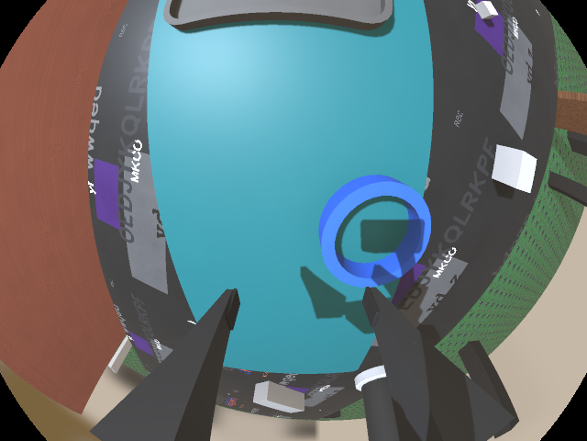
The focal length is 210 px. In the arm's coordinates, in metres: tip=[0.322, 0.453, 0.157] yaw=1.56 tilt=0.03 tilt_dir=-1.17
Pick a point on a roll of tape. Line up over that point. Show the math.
Roll of tape: at (393, 260)
Where the gripper would land: (301, 227)
Gap right in the image ≈ 0.088 m
Gap up in the image ≈ -0.030 m
Image right, in the arm's axes = (cos(yaw), sin(yaw)) = (cos(1.56), sin(1.56)) = (0.011, 1.000)
Image up, in the arm's axes = (-sin(yaw), cos(yaw)) = (-1.000, 0.011)
Move = gap right * image right + gap up * image up = 0.088 * (0.011, 1.000) + (-0.030) * (-1.000, 0.011) = (0.031, 0.088) m
Target = tip + move = (0.322, 0.453) + (0.031, 0.088) = (0.353, 0.541) m
Length of the move = sqrt(0.031^2 + 0.088^2) = 0.093 m
Lined up before the move (within 0.02 m)? 0.093 >= 0.02, so no
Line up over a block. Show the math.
Block: at (512, 168)
Where the gripper would land: (301, 227)
Gap right in the image ≈ 0.213 m
Gap up in the image ≈ 0.074 m
Image right, in the arm's axes = (cos(yaw), sin(yaw)) = (cos(1.56), sin(1.56)) = (0.011, 1.000)
Image up, in the arm's axes = (-sin(yaw), cos(yaw)) = (-1.000, 0.011)
Move = gap right * image right + gap up * image up = 0.213 * (0.011, 1.000) + 0.074 * (-1.000, 0.011) = (-0.072, 0.214) m
Target = tip + move = (0.322, 0.453) + (-0.072, 0.214) = (0.250, 0.667) m
Length of the move = sqrt((-0.072)^2 + 0.214^2) = 0.226 m
Lined up before the move (within 0.02 m)? 0.226 >= 0.02, so no
